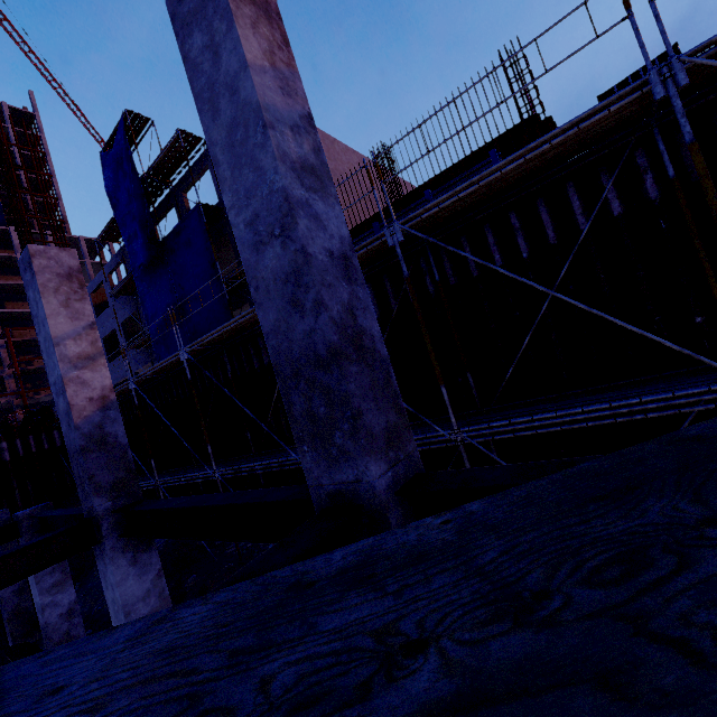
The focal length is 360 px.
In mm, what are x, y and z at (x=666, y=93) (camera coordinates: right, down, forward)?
(3713, -3199, 4328)

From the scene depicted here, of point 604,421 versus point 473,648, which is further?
point 604,421

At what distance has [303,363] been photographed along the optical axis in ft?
8.05

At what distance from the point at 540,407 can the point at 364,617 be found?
606cm

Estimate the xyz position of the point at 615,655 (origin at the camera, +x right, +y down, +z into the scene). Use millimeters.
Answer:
(574, 664, 800)

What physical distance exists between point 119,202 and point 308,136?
24.6 m

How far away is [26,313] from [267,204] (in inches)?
2569

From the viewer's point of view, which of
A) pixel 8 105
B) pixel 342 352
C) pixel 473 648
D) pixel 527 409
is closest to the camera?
pixel 473 648

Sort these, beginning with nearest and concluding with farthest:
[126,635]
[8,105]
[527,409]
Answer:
1. [126,635]
2. [527,409]
3. [8,105]

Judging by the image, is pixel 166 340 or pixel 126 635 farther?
pixel 166 340

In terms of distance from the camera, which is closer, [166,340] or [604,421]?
[604,421]

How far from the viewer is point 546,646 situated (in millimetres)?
875

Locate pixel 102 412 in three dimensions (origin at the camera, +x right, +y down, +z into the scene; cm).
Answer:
(-392, 83, 549)

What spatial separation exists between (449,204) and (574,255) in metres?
2.47

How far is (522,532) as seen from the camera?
139 cm

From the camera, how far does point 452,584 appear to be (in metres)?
1.22

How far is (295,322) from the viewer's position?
8.02 ft

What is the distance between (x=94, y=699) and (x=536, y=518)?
1698mm

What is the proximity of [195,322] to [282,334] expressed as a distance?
18495 millimetres

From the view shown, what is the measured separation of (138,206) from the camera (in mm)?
20000

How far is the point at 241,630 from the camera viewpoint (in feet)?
4.35

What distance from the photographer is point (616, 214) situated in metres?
6.02

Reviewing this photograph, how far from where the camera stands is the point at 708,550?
102cm
